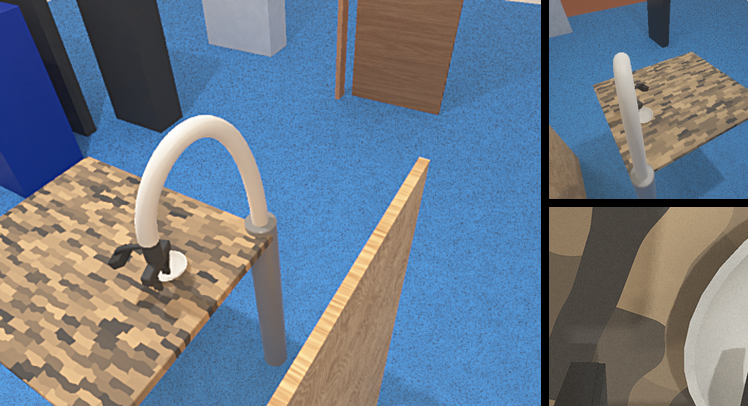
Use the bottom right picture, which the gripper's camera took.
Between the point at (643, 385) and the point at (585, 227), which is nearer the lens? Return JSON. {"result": "point at (585, 227)"}
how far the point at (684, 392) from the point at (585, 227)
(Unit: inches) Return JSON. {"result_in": 2.8}
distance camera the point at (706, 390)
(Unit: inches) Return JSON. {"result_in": 4.5}
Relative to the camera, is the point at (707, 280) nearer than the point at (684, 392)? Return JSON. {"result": true}
